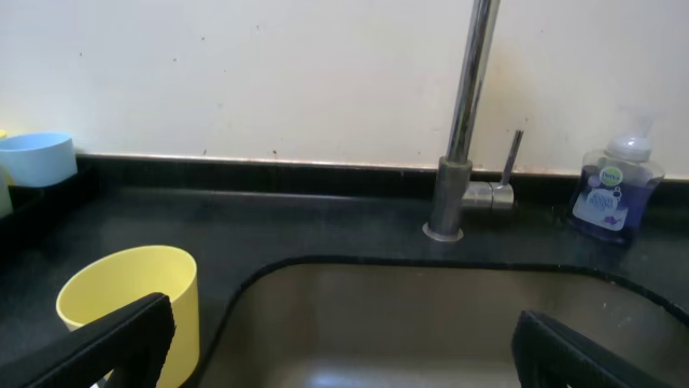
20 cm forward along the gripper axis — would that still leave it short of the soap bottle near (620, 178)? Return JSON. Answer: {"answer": true}
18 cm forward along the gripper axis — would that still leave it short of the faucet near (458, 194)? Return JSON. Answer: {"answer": true}
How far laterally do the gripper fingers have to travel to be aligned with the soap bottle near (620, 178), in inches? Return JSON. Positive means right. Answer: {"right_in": 12.5}
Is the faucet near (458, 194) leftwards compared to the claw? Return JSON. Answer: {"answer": false}
